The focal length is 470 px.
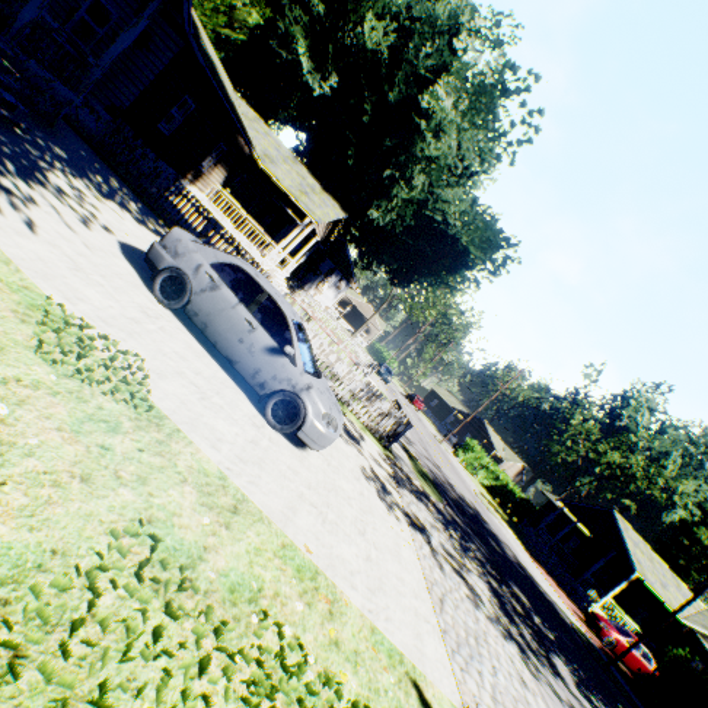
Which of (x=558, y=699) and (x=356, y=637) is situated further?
(x=558, y=699)

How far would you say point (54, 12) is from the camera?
584 inches

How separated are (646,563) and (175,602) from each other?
38446mm

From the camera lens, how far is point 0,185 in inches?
251

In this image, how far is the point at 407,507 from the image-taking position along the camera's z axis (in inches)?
477

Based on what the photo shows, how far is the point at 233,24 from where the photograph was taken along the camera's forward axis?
2964cm

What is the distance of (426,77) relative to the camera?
29057 mm

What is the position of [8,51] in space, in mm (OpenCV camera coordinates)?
(-6975, -6063, 9113)

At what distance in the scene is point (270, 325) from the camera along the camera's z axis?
8.18m

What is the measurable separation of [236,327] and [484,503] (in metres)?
31.2

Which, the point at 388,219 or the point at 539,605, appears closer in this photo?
the point at 539,605

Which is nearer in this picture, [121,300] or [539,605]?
[121,300]

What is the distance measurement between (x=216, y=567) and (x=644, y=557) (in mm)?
38470

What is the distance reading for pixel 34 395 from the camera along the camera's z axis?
145 inches

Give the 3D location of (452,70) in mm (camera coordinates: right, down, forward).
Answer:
(5700, -16709, 28443)

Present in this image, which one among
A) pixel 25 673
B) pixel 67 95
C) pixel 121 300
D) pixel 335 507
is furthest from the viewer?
pixel 67 95

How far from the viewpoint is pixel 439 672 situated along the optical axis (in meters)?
6.05

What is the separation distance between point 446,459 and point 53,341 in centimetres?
3724

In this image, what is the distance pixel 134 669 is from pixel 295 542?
2.96 meters

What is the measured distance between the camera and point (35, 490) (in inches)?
117

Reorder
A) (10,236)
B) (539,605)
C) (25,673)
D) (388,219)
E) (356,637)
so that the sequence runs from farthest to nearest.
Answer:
(388,219)
(539,605)
(10,236)
(356,637)
(25,673)

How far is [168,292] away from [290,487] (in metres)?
4.17

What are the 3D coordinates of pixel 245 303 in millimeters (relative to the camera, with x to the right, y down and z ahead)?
(-1951, -880, 8194)
